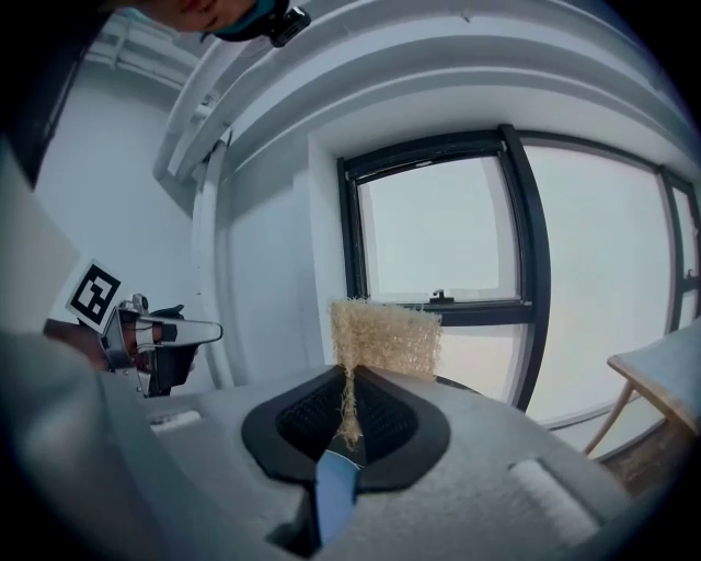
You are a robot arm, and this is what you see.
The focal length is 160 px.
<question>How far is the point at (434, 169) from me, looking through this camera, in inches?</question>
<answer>27.2 inches</answer>
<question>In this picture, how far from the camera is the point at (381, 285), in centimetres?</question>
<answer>90.6 centimetres</answer>
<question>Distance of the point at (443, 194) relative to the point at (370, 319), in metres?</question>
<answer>0.868 metres</answer>
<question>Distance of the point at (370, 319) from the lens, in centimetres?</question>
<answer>10.4 centimetres</answer>
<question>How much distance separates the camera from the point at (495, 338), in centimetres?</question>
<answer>63.1 centimetres</answer>
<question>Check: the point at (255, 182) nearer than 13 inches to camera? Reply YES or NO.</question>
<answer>NO</answer>
